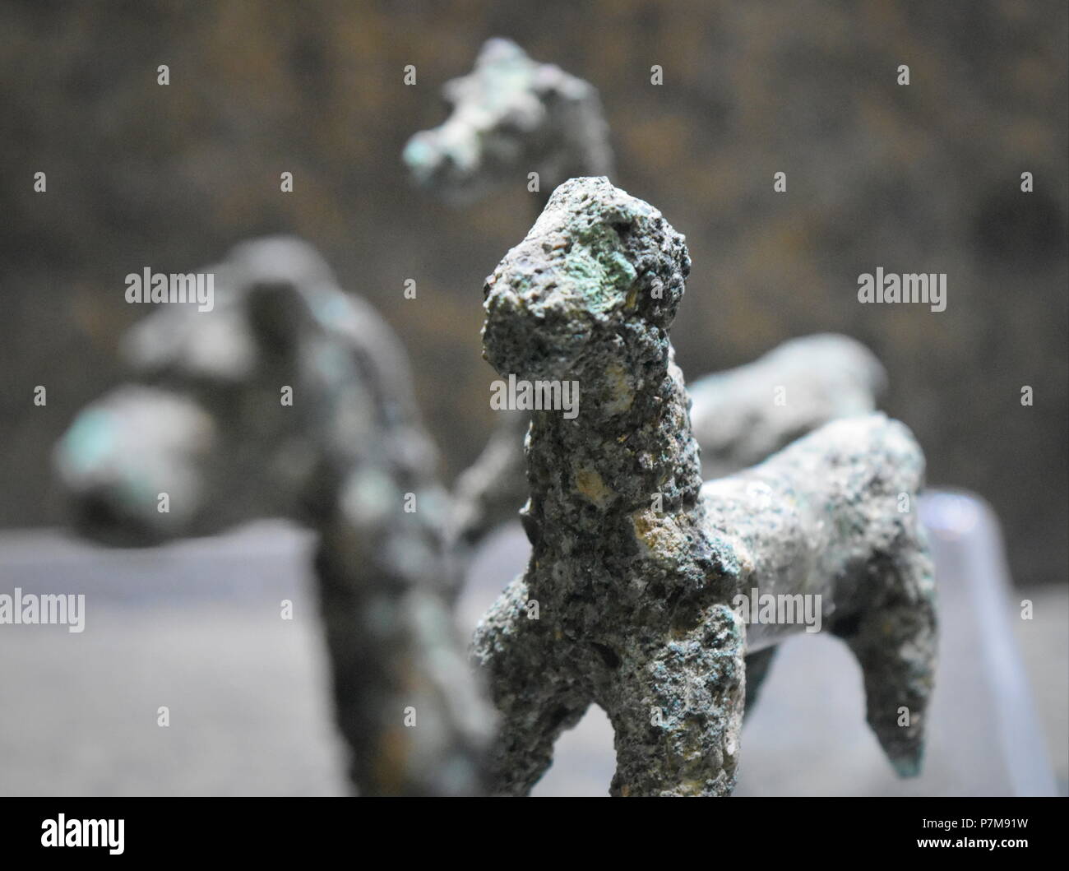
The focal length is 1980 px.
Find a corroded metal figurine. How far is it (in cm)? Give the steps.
Pixel: (676, 529)
Edge pixels: (552, 196), (731, 785)
Span in pixels = √((731 - 552)² + (785 - 196)²) = 616 px
Real span ≈ 6.0 cm
Depth = focal length × real span / span in pixels = 1980 × 6.0 / 616 = 19.3 cm
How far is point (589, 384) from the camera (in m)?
0.183
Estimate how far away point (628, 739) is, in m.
0.191
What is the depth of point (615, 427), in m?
0.188
